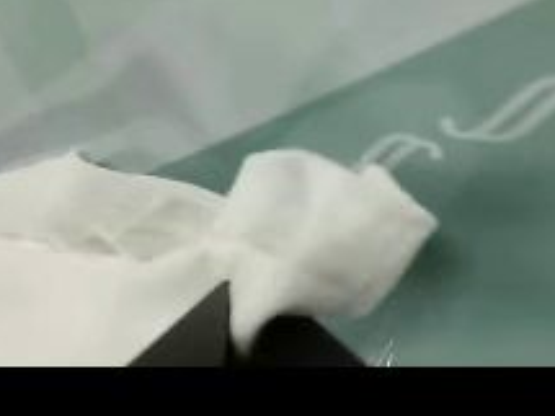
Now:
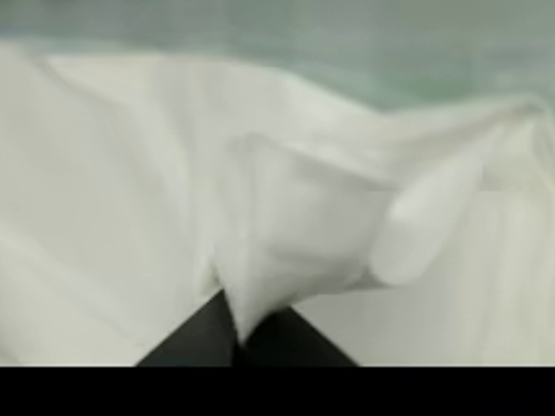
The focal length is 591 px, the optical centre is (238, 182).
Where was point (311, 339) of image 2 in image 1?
on the gripper
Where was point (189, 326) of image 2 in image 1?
on the gripper
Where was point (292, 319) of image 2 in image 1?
on the gripper
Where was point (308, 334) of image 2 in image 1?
on the gripper
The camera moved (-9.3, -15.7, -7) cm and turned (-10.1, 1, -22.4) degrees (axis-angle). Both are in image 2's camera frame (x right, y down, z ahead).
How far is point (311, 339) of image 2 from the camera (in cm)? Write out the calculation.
Match in image 1: it moves with the camera, so can't triangulate
Depth ≈ 14.6 cm
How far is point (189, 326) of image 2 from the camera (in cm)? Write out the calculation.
Match in image 1: it moves with the camera, so can't triangulate
Depth ≈ 15.3 cm
